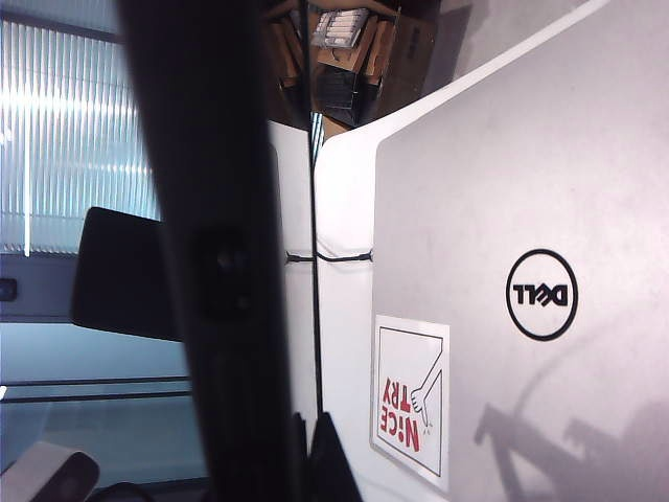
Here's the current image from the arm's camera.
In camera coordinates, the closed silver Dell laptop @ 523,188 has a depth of 22.1 cm.
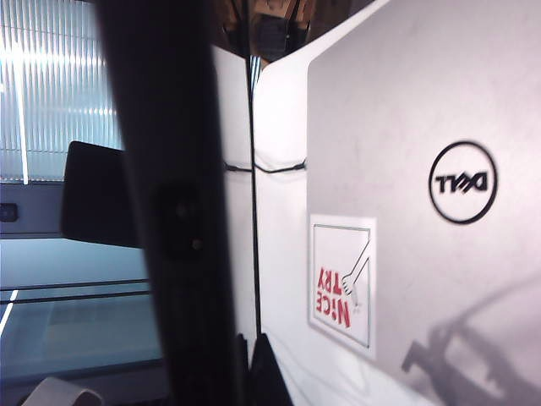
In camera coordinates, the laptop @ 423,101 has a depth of 20.7 cm.
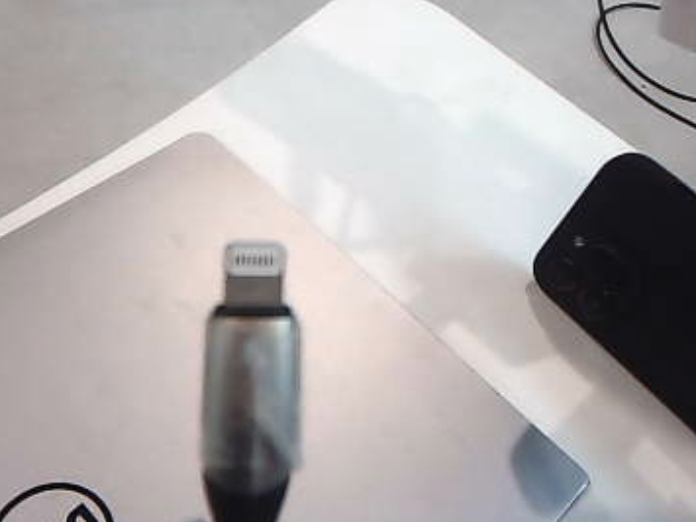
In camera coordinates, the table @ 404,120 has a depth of 47.0 cm.
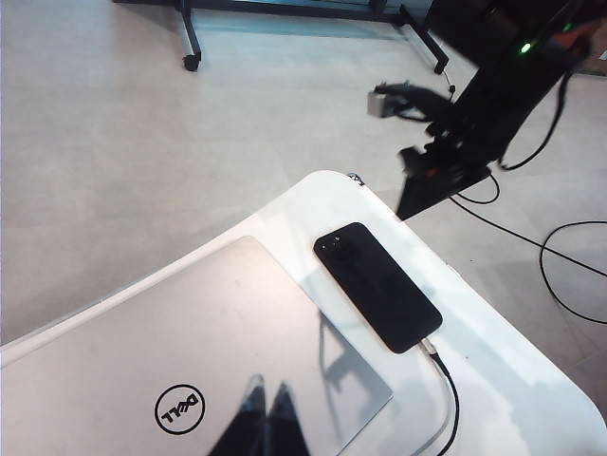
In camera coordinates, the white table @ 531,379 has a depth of 48.1 cm.
